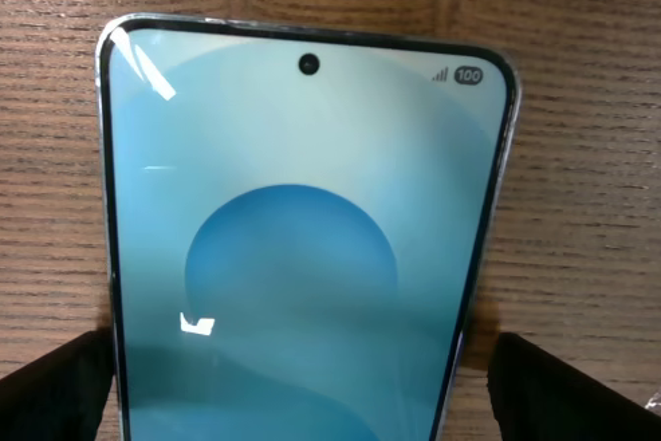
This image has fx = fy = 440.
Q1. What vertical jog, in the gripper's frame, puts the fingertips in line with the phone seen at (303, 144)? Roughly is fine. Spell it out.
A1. Up by two inches

